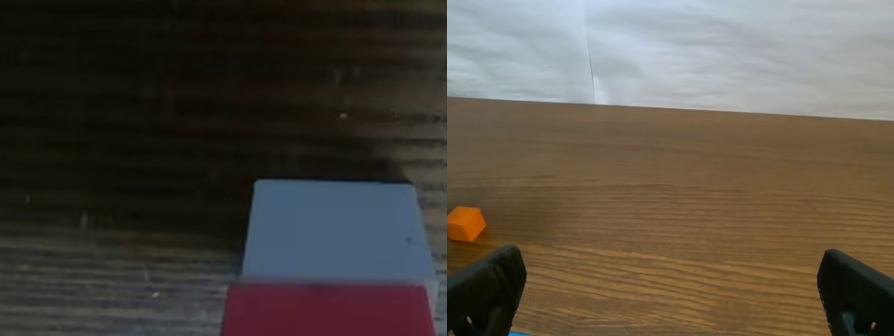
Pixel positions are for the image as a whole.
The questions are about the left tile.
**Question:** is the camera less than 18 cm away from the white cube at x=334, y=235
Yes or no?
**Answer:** Yes

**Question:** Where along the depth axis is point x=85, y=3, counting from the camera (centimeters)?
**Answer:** 11.0 cm

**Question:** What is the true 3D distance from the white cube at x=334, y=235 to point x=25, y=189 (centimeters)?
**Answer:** 5.2 cm

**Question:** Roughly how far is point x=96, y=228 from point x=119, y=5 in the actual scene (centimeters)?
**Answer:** 3.8 cm

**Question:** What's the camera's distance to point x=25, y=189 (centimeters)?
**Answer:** 12.5 cm

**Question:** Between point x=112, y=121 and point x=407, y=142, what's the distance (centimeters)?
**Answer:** 4.6 cm

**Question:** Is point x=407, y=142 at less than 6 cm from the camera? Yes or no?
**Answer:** No

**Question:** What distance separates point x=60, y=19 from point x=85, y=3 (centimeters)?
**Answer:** 0.5 cm

